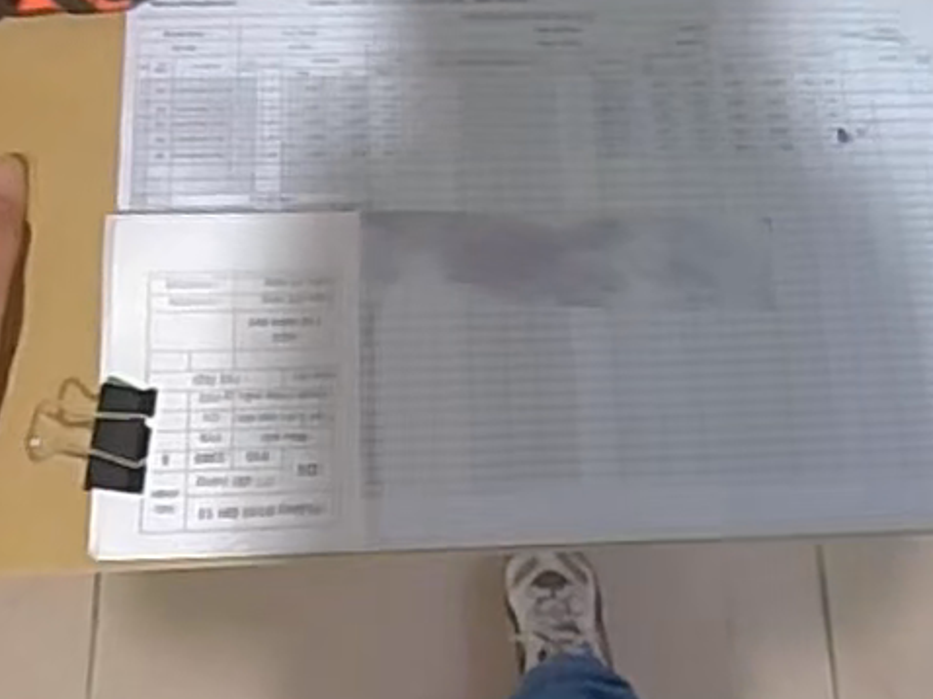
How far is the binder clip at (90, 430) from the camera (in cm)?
39.5
